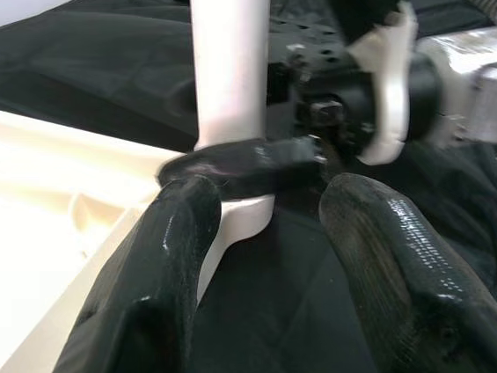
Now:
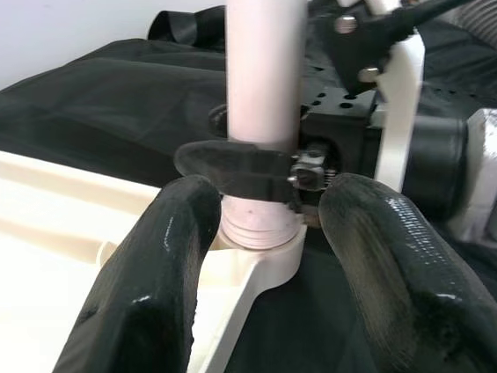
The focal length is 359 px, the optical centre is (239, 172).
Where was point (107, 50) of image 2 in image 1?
[81, 2]
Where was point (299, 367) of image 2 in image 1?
[256, 320]
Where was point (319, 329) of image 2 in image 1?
[279, 285]
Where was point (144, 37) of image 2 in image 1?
out of view
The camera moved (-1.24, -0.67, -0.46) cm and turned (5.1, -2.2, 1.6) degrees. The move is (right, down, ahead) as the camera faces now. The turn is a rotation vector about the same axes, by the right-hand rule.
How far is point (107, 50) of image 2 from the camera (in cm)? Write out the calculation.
Same point in image 1: (81, 2)
Lens distortion: small
Corrected for the turn = (81, 2) rotated by (-5.1, 2.2, -1.6) degrees = (99, 46)
Disparity in x = 99 − 107 = -8 px, too small to triangulate
Estimated depth ≈ 53.2 cm
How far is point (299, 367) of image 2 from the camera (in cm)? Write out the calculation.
Same point in image 1: (256, 320)
Lens distortion: small
Corrected for the turn = (256, 320) rotated by (-5.1, 2.2, -1.6) degrees = (276, 359)
Disparity in x = 276 − 299 = -23 px
Pixels from centre = 276 − 239 = 37 px
Depth = (focal length × move right − pixels from centre × move ahead) ÷ disparity = (359 × (-1.24) − 37 × (-0.46)) ÷ (-23) = (-445.16 − (-17.02)) ÷ (-23) = -428.14 ÷ (-23) = 18.6 cm
